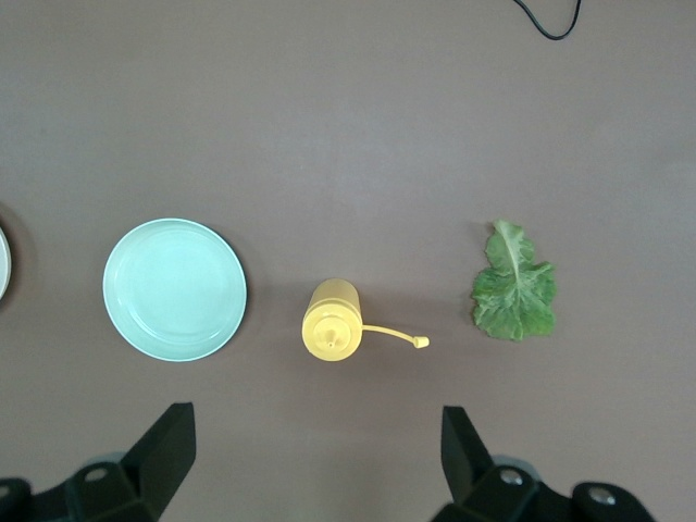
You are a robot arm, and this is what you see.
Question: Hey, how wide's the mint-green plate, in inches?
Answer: 7.7 inches

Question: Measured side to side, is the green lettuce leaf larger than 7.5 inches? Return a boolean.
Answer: false

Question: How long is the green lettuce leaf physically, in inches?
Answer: 6.2 inches

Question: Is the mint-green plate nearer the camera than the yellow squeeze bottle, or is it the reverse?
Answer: the yellow squeeze bottle

